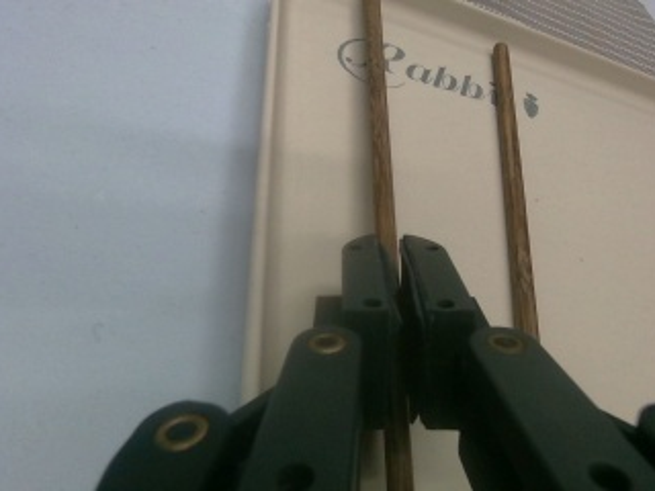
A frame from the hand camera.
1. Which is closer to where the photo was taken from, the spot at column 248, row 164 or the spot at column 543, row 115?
the spot at column 248, row 164
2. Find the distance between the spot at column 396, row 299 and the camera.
0.091 meters.
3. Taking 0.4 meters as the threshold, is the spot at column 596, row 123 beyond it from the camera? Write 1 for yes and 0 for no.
0
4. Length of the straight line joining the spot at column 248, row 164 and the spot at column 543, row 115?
~0.148 meters
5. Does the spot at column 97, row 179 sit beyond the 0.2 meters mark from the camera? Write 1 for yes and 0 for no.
0
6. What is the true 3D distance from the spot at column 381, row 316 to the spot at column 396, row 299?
roughly 0.017 meters
